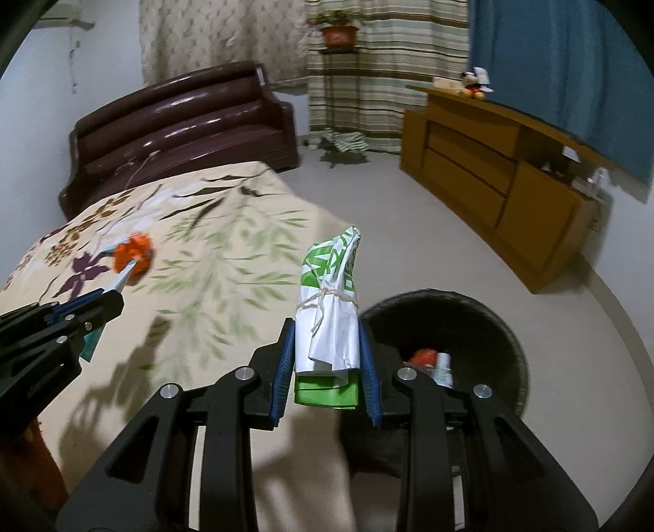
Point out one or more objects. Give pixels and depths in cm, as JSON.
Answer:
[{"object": "black trash bin", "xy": [482, 323], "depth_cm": 29.3}, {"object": "plant stand", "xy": [339, 50], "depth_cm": 136.5}, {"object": "wooden dresser", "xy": [490, 180], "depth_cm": 98.8}]

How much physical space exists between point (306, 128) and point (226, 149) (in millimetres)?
1034

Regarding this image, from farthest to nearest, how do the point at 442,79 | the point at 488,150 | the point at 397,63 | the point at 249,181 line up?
the point at 397,63, the point at 442,79, the point at 488,150, the point at 249,181

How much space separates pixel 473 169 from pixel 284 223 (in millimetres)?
1230

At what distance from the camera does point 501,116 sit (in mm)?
745

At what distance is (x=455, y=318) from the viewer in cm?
32.1

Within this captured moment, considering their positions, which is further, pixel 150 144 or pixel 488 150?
pixel 150 144

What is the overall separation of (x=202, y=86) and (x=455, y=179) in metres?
2.122

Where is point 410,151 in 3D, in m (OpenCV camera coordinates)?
(0.590, -0.799, 1.596)

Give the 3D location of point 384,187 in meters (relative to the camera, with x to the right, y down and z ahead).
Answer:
(0.384, -0.516, 1.617)

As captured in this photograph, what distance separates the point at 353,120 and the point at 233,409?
2.199 m

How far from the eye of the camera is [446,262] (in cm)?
107.1

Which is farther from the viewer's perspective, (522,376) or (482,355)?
(482,355)

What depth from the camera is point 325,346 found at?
97 mm

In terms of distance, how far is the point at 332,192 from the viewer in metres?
1.582

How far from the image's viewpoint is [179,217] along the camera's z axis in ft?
0.991

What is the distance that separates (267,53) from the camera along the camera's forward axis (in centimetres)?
166.2

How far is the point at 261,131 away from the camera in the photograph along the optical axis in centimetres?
168.2
